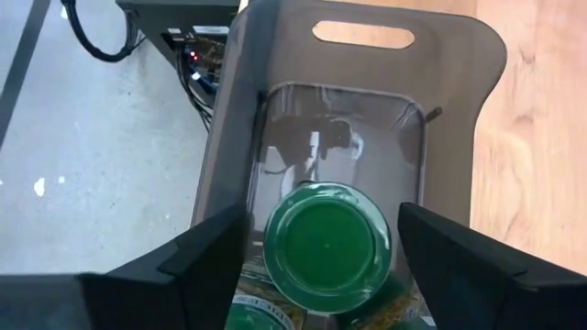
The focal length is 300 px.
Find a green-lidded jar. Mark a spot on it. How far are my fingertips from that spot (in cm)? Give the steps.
Where the fingertips would meet: at (323, 220), depth ≈ 11.0 cm
Green-lidded jar: at (326, 244), depth ≈ 9.4 cm
Ahead = object depth − fingertip depth = 9.4 − 11.0 = -1.6 cm
Right of the fingertips ≈ 0.0 cm
Down from the fingertips ≈ 0.5 cm
Distance = √(ahead² + right² + down²) = √((-1.6)² + 0.0² + 0.5²) = 1.7 cm
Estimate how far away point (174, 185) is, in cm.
105.9
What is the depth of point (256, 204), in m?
0.215
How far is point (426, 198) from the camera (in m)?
0.212
